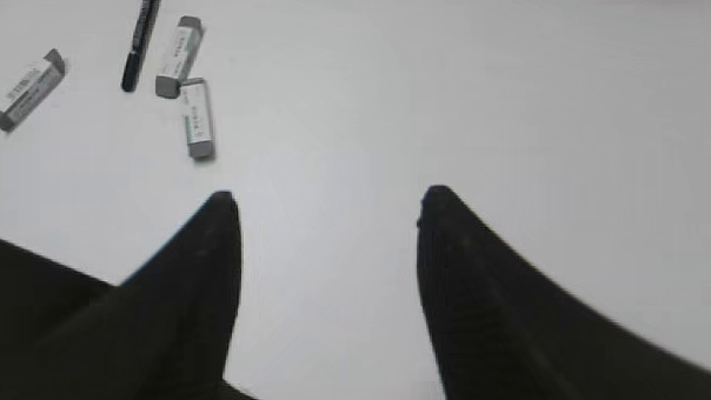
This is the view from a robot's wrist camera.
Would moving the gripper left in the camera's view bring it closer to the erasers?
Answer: yes
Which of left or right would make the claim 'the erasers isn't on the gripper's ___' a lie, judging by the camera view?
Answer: left
